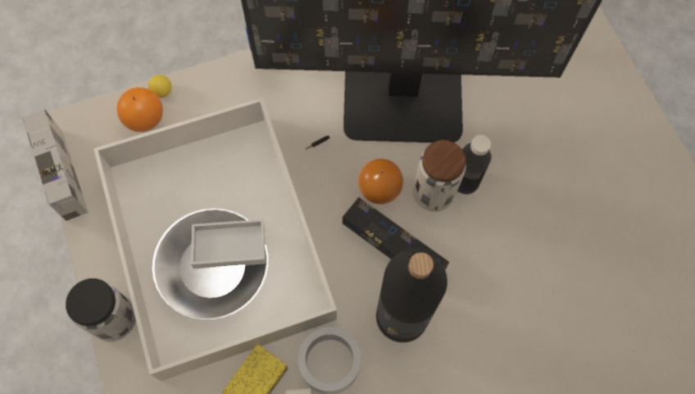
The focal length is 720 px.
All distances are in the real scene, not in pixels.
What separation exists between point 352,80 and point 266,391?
1.924 feet

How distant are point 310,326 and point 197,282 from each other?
0.206 meters

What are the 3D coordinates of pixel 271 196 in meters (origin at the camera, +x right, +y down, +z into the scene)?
(-0.134, -0.001, 1.278)

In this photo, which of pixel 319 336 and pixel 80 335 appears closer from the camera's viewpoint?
pixel 319 336

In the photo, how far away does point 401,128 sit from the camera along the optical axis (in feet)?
4.336

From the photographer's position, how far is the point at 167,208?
49.94 inches

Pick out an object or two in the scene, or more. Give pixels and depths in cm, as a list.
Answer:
- ball [160,85]: 131.6 cm
- monitor [413,52]: 119.1 cm
- jar [439,176]: 113.9 cm
- box [55,165]: 121.0 cm

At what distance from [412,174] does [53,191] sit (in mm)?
613

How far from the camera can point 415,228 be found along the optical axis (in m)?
1.261

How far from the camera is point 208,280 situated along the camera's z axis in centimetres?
121.7

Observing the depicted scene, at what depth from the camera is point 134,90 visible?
50.29 inches

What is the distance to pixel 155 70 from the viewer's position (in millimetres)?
2292

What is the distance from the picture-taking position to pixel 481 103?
1.353 m

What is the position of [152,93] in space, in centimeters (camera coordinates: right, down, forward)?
(-34.8, -18.5, 128.9)

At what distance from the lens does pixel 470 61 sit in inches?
47.70

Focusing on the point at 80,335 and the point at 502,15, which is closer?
the point at 502,15

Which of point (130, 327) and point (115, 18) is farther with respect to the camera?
point (115, 18)

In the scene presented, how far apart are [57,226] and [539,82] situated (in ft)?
4.729
